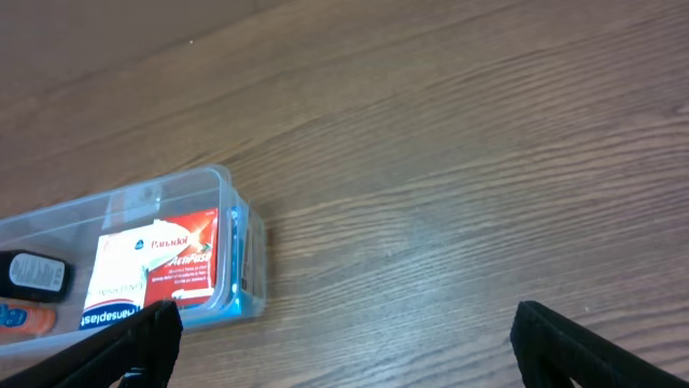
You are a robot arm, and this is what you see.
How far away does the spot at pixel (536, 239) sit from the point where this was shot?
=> 31.6 centimetres
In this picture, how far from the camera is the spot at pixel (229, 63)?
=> 53.3 centimetres
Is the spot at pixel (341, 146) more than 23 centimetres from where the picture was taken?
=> yes
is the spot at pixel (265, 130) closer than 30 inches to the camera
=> yes
